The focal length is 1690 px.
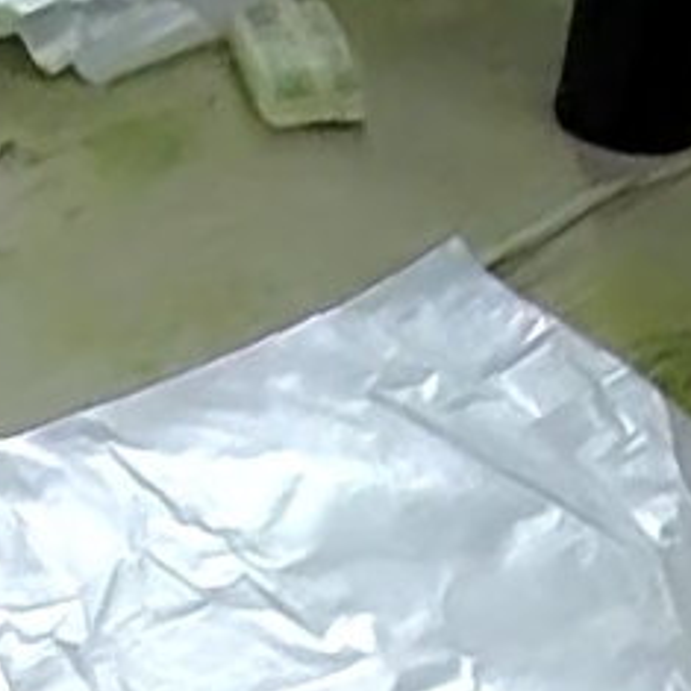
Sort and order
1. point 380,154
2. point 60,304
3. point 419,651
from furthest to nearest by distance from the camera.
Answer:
point 380,154, point 60,304, point 419,651

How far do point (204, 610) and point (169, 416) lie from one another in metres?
0.077

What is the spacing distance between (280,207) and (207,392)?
151mm

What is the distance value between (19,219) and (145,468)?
179mm

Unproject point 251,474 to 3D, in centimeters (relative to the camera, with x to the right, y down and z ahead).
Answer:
(-2.7, 3.7, 48.9)

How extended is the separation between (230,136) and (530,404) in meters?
0.232

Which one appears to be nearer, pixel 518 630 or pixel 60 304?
pixel 518 630

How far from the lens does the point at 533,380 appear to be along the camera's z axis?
0.540 m

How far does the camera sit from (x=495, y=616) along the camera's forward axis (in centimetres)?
45.1

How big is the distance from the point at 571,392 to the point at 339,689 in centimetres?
14.9

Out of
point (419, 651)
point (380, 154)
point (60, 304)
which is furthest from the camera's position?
point (380, 154)

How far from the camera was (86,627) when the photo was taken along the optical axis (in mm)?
433

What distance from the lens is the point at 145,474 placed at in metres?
0.486

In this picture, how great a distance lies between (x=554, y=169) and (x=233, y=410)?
0.721ft

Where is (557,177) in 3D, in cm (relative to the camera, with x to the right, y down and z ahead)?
(8.2, -6.4, 67.1)

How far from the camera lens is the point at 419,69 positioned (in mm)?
752

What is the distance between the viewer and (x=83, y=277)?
605 millimetres

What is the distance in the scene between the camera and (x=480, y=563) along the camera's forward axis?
1.533 ft

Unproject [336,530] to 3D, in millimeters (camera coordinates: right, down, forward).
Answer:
(-2, 52, 478)

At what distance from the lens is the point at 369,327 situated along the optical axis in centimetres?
55.3

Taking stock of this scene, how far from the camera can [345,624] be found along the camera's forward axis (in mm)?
445

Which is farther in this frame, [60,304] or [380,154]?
[380,154]
